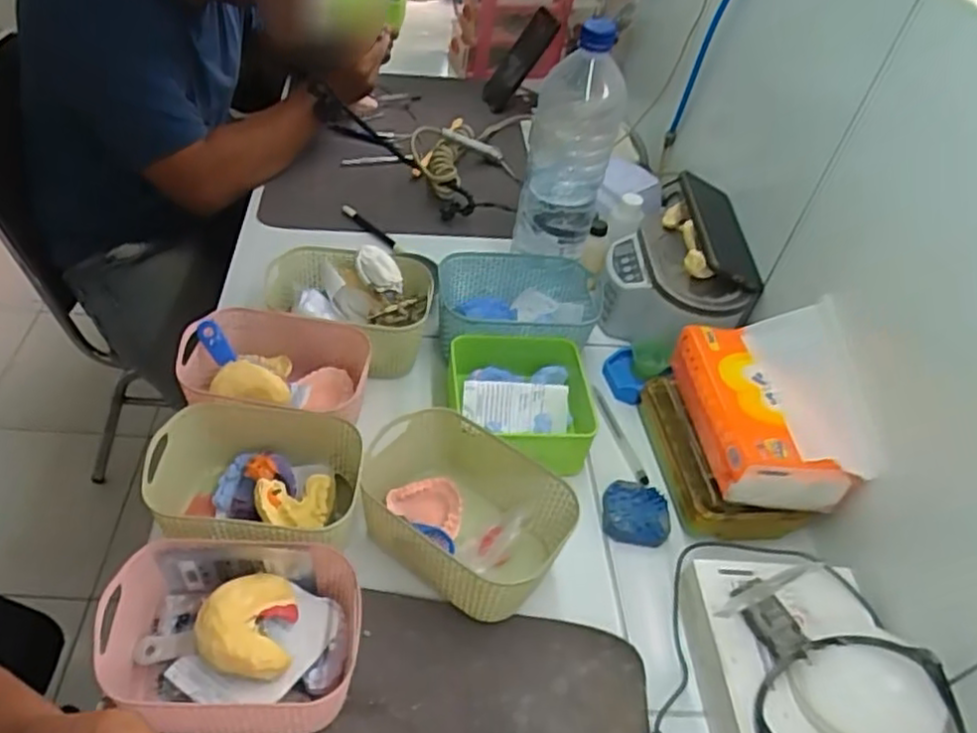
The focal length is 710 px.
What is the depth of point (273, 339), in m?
0.650
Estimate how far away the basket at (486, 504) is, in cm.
60.4
